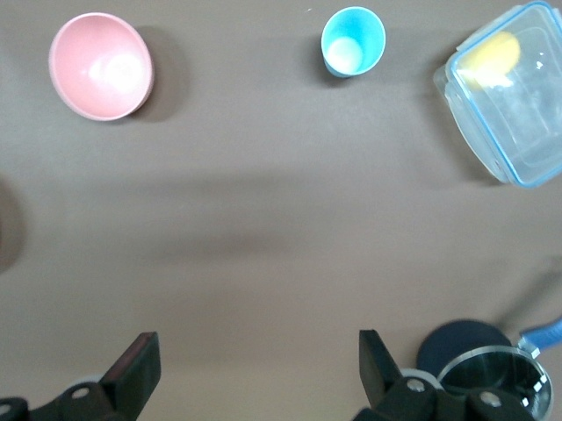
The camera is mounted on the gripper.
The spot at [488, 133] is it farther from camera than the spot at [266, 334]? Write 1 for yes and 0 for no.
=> 0
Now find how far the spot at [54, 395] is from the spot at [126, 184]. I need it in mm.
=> around 430 mm
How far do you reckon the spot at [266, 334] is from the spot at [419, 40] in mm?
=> around 518 mm
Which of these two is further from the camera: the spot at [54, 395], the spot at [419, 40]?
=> the spot at [54, 395]
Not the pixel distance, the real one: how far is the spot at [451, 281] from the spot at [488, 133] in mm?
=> around 250 mm
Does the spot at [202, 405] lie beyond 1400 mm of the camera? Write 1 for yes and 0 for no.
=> 0
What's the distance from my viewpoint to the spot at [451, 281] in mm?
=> around 552 mm
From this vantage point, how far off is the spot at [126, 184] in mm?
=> around 541 mm
